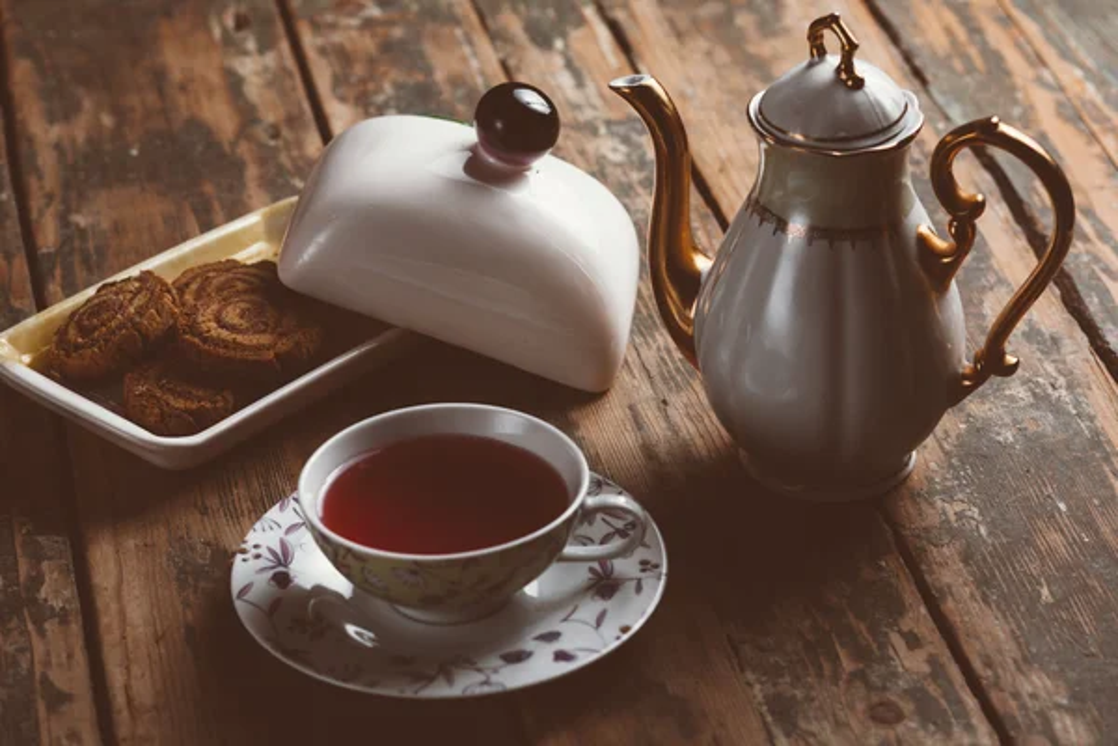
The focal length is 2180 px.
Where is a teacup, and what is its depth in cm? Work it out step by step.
Pixel: (463, 569)
Opposite edges: (306, 517), (645, 517)
Span in pixels = 645 - 306 = 339 px
Physical span ≈ 12.4 cm
Distance = focal length × physical span / span in pixels = 2180 × 12.4 / 339 = 79.7 cm
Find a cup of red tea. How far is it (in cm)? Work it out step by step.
Pixel: (451, 506)
Opposite edges: (302, 506), (641, 510)
Span in pixels = √((641 - 302)² + (510 - 506)²) = 339 px
Physical span ≈ 12.8 cm
Distance = focal length × physical span / span in pixels = 2180 × 12.8 / 339 = 82.3 cm
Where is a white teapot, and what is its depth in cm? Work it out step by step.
Pixel: (833, 275)
Opposite edges: (822, 17), (845, 498)
Span in pixels = √((845 - 822)² + (498 - 17)²) = 482 px
Physical span ≈ 18.6 cm
Distance = focal length × physical span / span in pixels = 2180 × 18.6 / 482 = 84.1 cm
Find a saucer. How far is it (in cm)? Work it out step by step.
Pixel: (444, 651)
Opposite edges: (239, 614), (649, 614)
Span in pixels = 649 - 239 = 410 px
Physical span ≈ 15.3 cm
Distance = focal length × physical span / span in pixels = 2180 × 15.3 / 410 = 81.4 cm
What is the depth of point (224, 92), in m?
1.275
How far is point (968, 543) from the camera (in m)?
0.879
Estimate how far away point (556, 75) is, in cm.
128.3
